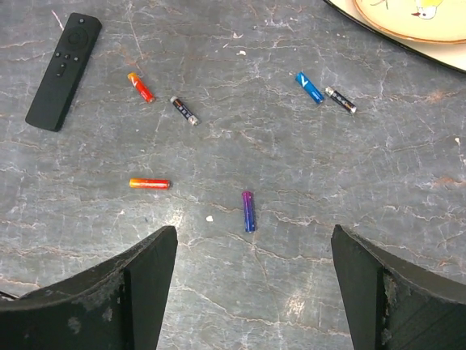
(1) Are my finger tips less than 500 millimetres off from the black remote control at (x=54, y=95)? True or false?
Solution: true
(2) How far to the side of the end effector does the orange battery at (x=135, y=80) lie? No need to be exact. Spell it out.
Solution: one hundred thirty-seven millimetres left
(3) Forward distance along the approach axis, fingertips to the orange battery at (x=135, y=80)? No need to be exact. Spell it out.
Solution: two hundred fifty-eight millimetres
